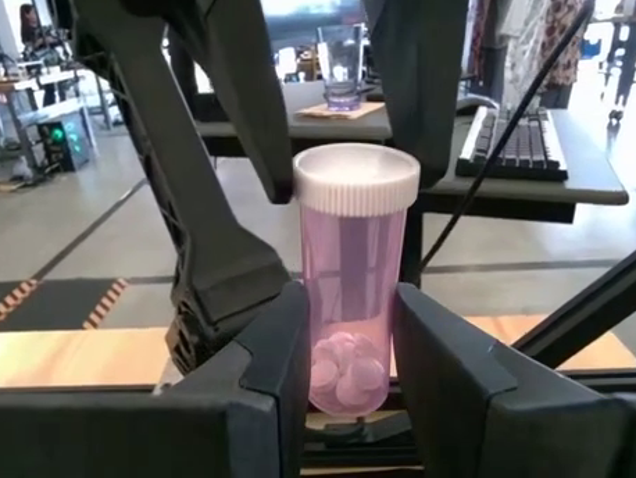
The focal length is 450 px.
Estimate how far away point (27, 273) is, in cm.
247.2
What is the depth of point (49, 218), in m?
3.187
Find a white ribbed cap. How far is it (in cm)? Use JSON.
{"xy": [354, 177], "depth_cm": 8.3}
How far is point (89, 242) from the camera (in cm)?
278.8
